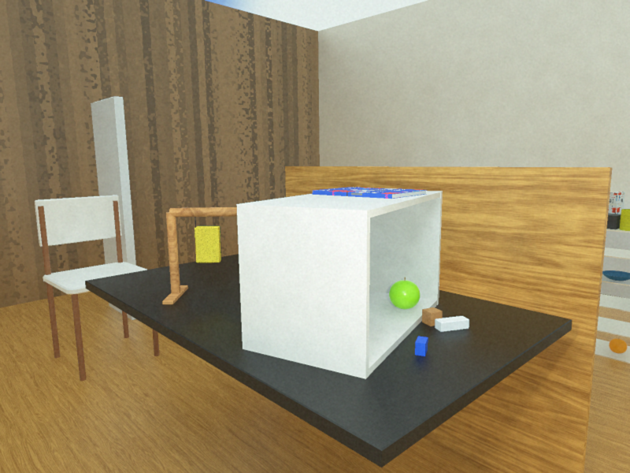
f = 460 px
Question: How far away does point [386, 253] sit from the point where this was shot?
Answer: Roughly 1.32 m from the viewpoint.

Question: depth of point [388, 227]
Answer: I'd say 1.30 m.

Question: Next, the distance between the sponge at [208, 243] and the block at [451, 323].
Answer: That's roughly 0.71 m.

